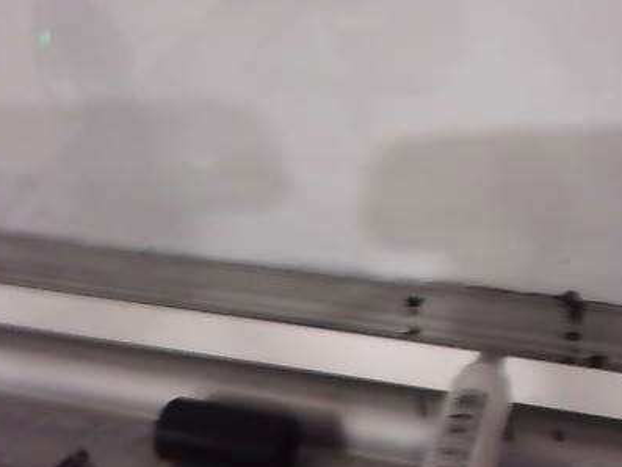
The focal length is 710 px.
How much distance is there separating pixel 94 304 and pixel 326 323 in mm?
69

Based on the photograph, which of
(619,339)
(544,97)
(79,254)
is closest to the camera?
(544,97)

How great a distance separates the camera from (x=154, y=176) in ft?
0.61

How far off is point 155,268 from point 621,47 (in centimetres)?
13.2

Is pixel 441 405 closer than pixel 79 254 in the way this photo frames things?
Yes

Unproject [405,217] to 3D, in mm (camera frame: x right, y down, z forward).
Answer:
(22, -4, 166)

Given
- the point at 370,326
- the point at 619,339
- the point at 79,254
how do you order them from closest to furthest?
the point at 619,339
the point at 370,326
the point at 79,254

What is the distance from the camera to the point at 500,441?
0.16m

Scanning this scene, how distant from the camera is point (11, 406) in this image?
0.687ft

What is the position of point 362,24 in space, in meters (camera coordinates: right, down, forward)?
(0.010, -0.042, 0.142)

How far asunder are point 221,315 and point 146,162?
45 mm

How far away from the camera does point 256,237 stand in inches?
7.32

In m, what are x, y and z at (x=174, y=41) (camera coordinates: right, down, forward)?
(-0.030, -0.042, 0.160)

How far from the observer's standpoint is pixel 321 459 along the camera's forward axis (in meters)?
0.18

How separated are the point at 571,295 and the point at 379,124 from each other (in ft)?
0.20

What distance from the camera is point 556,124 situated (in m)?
0.14

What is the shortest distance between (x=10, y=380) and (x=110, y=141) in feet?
0.27

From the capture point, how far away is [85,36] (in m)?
0.17

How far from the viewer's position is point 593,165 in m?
0.14

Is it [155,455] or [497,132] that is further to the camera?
[155,455]

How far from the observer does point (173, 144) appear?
17.8cm

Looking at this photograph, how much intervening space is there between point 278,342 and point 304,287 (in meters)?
0.02

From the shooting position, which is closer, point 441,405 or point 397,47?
point 397,47
